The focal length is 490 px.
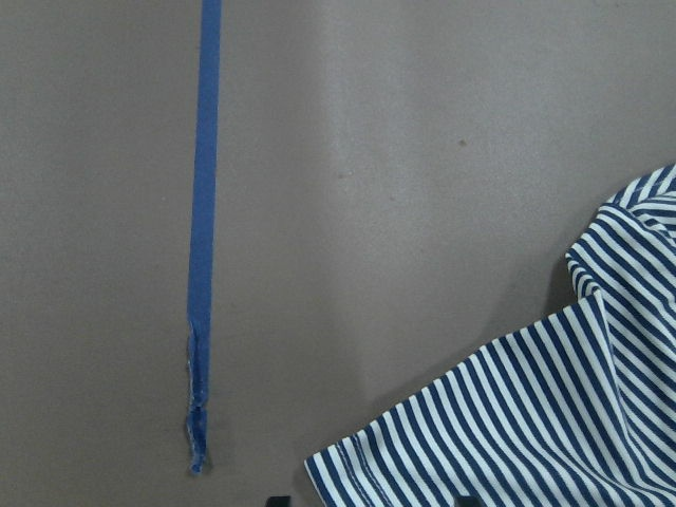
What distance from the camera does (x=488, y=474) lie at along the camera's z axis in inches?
7.66

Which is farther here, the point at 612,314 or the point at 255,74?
the point at 255,74

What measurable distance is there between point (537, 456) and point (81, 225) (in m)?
0.215

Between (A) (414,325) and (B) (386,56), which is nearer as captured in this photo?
(A) (414,325)

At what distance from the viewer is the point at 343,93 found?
0.786ft

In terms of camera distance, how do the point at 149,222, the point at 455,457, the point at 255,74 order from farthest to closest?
the point at 255,74 → the point at 149,222 → the point at 455,457

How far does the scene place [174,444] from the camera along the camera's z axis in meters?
0.193

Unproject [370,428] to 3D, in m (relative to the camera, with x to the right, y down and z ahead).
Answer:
(0.013, 0.069, 0.196)

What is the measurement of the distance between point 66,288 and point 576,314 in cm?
21.2

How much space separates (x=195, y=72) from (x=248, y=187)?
6.6 centimetres

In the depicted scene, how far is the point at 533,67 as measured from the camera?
25.0 cm

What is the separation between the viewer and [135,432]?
193mm

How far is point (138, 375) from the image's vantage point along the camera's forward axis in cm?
19.9

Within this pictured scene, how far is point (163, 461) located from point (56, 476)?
0.040 meters

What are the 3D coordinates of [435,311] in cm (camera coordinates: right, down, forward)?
(4.2, 2.4, 21.4)

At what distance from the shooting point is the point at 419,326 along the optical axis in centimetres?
21.1

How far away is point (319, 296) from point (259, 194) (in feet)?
0.177

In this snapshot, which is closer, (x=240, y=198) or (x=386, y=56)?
(x=240, y=198)

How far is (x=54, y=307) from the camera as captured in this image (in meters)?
0.205

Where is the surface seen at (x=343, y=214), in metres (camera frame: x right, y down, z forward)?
(0.002, -0.019, 0.223)

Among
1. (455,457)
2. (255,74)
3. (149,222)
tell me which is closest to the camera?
(455,457)

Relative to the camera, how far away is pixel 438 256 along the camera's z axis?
0.220 meters

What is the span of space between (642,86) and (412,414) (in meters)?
0.204
